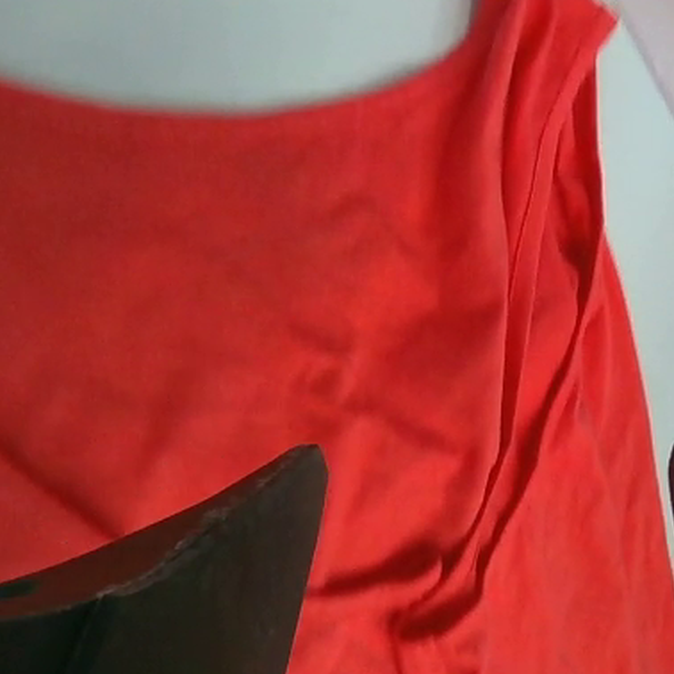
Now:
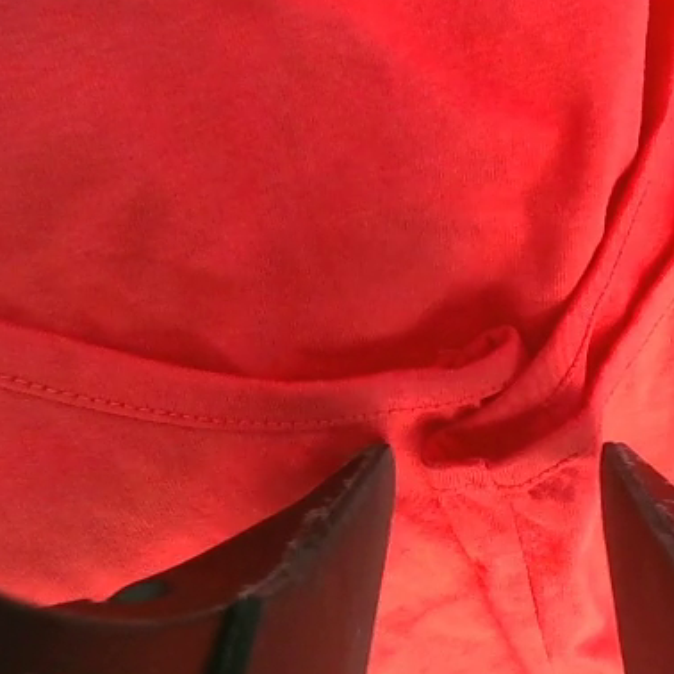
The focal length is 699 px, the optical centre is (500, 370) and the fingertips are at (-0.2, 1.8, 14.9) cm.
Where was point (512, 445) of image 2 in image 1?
[446, 622]
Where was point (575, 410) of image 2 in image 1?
[474, 596]
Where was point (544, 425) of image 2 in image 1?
[458, 606]
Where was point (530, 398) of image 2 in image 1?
[448, 591]
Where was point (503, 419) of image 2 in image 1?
[436, 606]
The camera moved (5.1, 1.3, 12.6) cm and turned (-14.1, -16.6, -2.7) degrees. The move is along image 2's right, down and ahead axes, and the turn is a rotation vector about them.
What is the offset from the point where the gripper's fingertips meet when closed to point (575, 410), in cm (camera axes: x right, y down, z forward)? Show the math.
Match in image 1: (474, 596)
Lens distortion: small
Without the rotation = (474, 596) rotated by (14.1, 16.6, 2.7) degrees = (671, 423)
Shift in x = 671 - 575 = 96 px
Pixels from centre = 671 - 500 = 171 px
Depth = (focal length * move right - pixels from centre * move ahead) / shift = (699 * 5.1 - 171 * 12.6) / 96 = (3564.9 - 2154.6) / 96 = 1410.3 / 96 = 14.7 cm
Right of the camera = (x - centre x) * depth / focal length = (575 - 500) * 14.7 / 699 = 1.6 cm
Down from the camera = (y - centre y) * depth / focal length = (410 - 370) * 14.7 / 699 = 0.8 cm
Offset = (right, down, depth) - fingertips = (1.6, 0.8, 14.7) - (-0.2, 1.8, 14.9) = (1.8, -1.0, -0.2) cm
Between the fingers? maybe
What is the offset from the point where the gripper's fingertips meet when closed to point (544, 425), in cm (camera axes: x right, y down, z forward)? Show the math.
Match in image 1: (458, 606)
Lens distortion: small
Without the rotation = (458, 606) rotated by (14.1, 16.6, 2.7) degrees = (654, 430)
Shift in x = 654 - 544 = 110 px
Pixels from centre = 654 - 500 = 154 px
Depth = (focal length * move right - pixels from centre * move ahead) / shift = (699 * 5.1 - 154 * 12.6) / 110 = (3564.9 - 1940.4) / 110 = 1624.5 / 110 = 14.8 cm
Right of the camera = (x - centre x) * depth / focal length = (544 - 500) * 14.8 / 699 = 0.9 cm
Down from the camera = (y - centre y) * depth / focal length = (425 - 370) * 14.8 / 699 = 1.2 cm
Offset = (right, down, depth) - fingertips = (0.9, 1.2, 14.8) - (-0.2, 1.8, 14.9) = (1.1, -0.6, -0.1) cm
Between the fingers? yes
